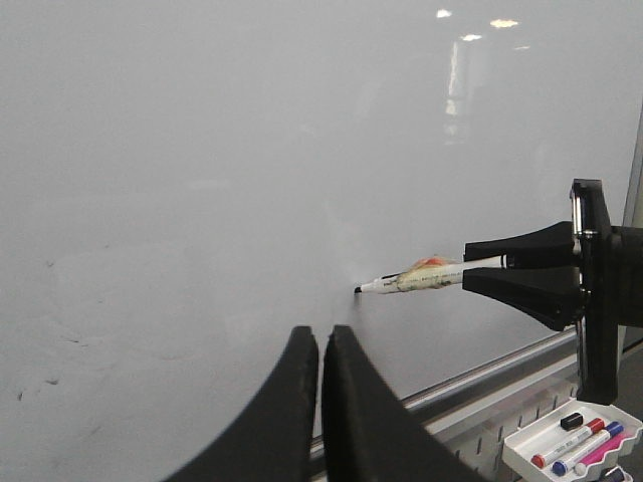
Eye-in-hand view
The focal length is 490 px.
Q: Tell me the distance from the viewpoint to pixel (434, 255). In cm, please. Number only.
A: 45.8
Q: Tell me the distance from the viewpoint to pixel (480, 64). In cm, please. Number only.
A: 43.9
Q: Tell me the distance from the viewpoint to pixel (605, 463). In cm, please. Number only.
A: 61.8
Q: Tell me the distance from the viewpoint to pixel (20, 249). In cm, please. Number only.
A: 27.1
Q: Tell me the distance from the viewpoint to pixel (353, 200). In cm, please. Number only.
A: 38.9
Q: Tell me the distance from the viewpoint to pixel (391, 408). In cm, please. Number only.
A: 7.9
